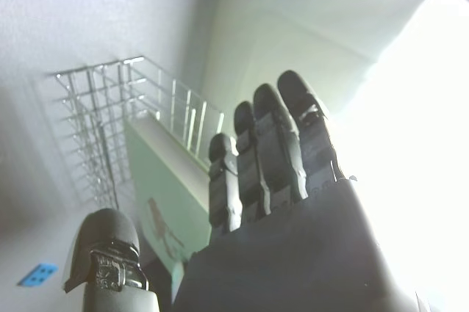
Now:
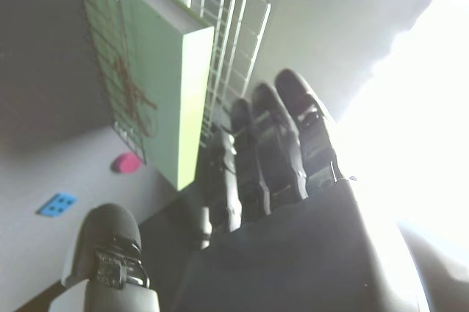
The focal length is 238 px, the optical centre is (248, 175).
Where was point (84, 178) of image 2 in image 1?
[66, 247]
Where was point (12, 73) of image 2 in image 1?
[7, 171]
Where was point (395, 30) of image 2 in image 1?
[331, 112]
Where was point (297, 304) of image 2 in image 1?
on the gripper
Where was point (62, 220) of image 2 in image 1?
[42, 289]
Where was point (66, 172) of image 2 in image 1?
[49, 244]
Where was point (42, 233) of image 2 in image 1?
[22, 304]
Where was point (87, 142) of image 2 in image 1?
[70, 215]
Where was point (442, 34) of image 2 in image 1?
[368, 115]
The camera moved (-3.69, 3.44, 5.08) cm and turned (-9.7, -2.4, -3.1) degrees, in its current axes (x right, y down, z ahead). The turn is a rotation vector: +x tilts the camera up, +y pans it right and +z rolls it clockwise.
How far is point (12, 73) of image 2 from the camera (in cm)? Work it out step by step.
In image 1: (7, 171)
Lens distortion: too large to triangulate
Depth by eye ≈ 22.8 cm
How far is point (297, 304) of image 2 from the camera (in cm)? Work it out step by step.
In image 1: it moves with the camera, so can't triangulate
Depth by eye ≈ 6.0 cm
